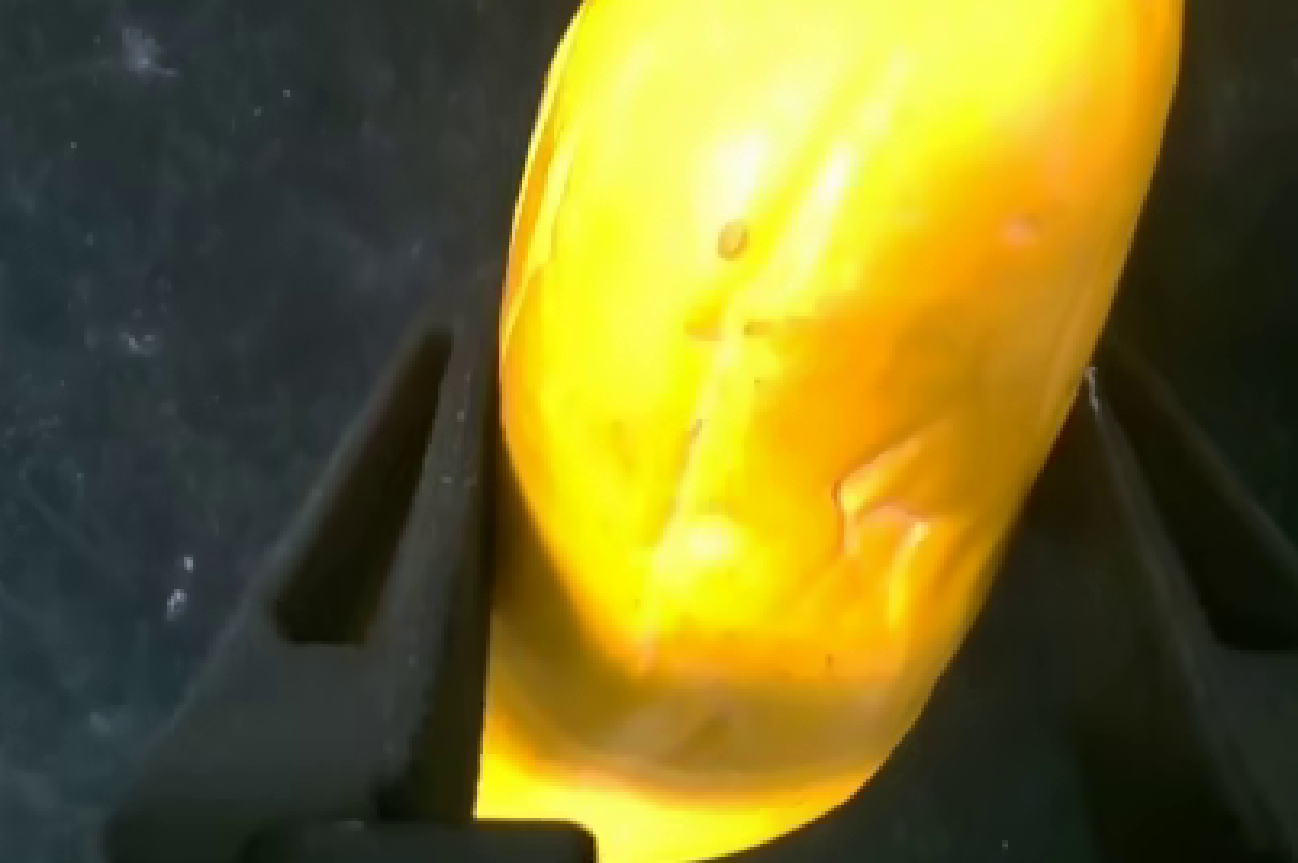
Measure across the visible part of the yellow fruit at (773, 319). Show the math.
Actual size ≈ 5.6 cm
Opposite edges: (510, 254), (1069, 394)
Apparent size = √((1069 − 510)² + (394 − 254)²) = 576 px
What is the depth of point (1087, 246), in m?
0.092
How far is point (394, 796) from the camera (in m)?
0.074
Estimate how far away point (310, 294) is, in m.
0.127
